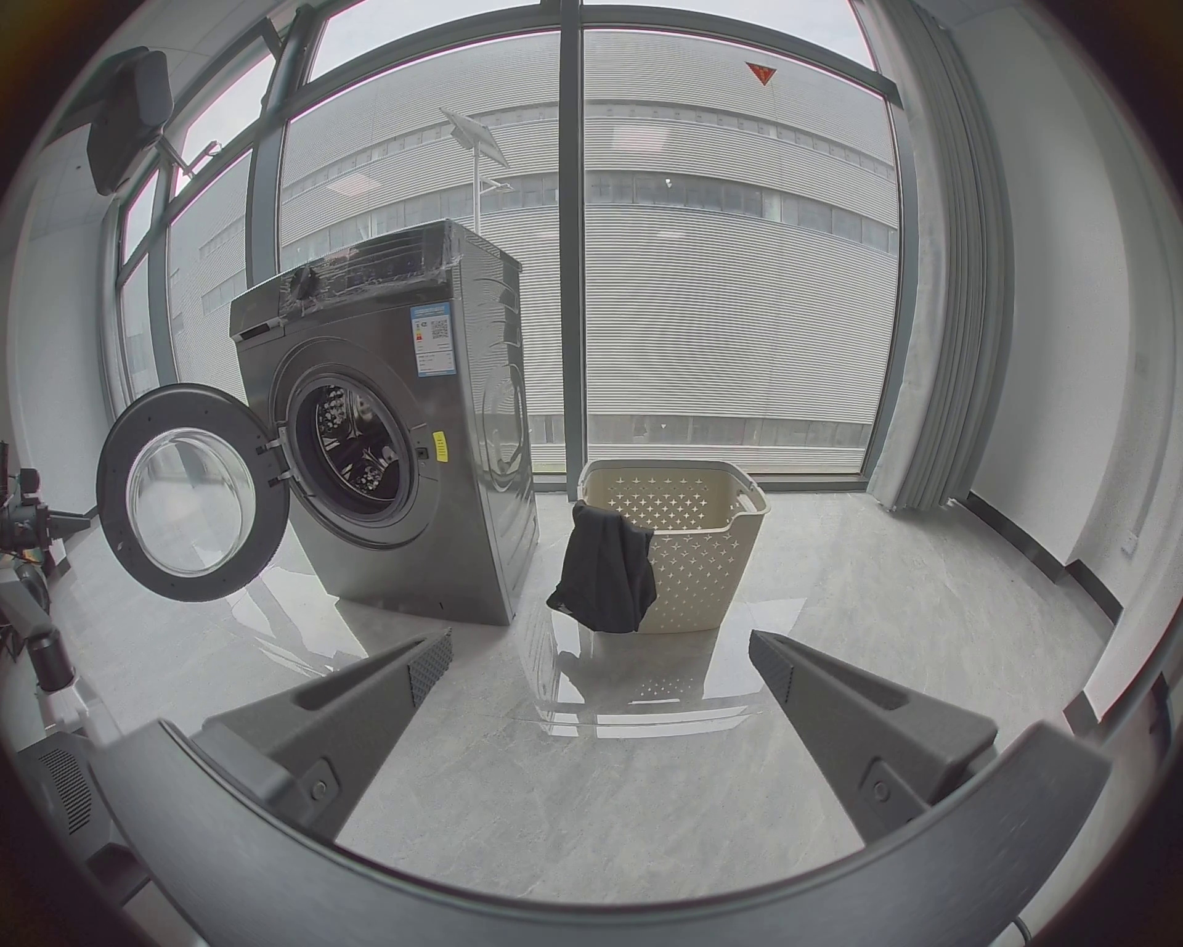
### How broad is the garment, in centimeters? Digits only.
18.7

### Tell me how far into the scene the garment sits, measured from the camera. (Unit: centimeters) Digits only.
55.5

